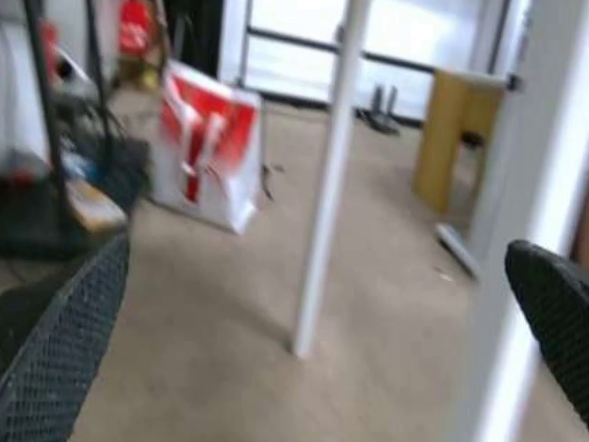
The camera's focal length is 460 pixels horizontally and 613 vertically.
Q: When you look at this photo, can you tell me which of the two, point 149,15 or point 416,389, is positioned farther away from the camera that took it? Reply in plain English.
A: Between point 149,15 and point 416,389, the object deeper in the scene is point 149,15.
Q: What's the depth of point 371,376 in this frame? Reply in plain English.
A: By my estimate, point 371,376 is 93.0 centimeters from the camera.
Q: Does point 248,72 lie farther from the camera than point 249,348?
A: yes
Q: Could you work out the distance between point 249,348 and point 371,376? Reply in plain English.
A: The distance separating point 249,348 and point 371,376 is roughly 25.1 centimeters.
Q: What's the distance to point 252,252 from the camera position? Reply in plain English.
A: From where the picture was taken, point 252,252 is about 126.4 centimeters away.
